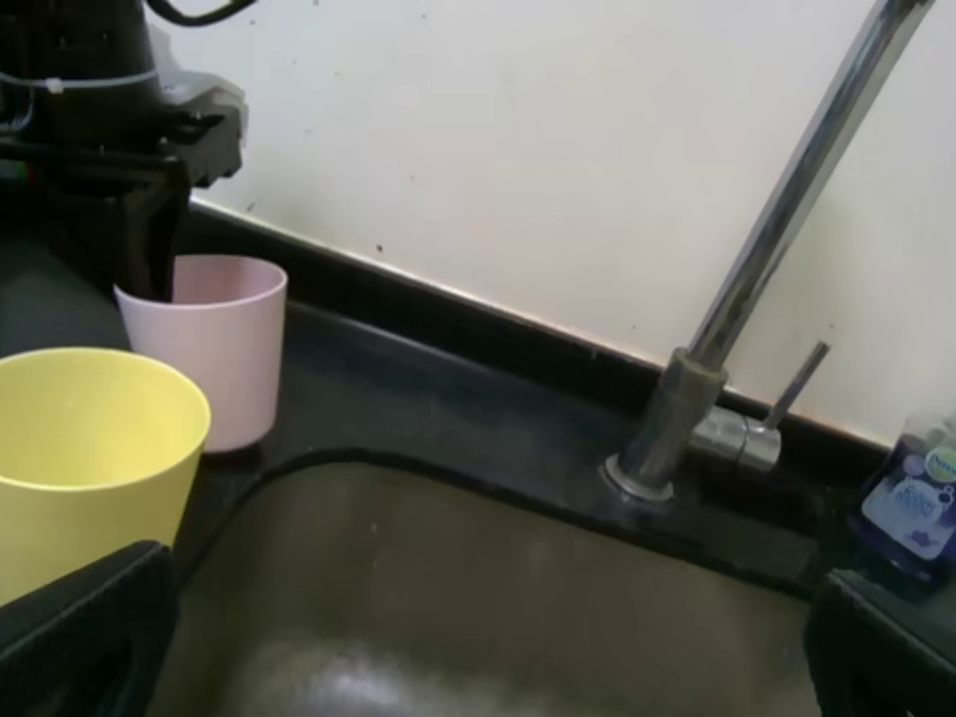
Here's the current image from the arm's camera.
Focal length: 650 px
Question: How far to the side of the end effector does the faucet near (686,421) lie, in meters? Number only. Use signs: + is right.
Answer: +0.116

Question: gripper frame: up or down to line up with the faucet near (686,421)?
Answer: down

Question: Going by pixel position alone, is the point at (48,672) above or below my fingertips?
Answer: below

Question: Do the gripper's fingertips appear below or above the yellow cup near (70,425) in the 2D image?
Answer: below

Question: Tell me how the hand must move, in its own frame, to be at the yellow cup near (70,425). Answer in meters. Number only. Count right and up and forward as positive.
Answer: (-0.163, -0.061, +0.134)

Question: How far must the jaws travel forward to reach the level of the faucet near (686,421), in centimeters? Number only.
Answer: 27.4

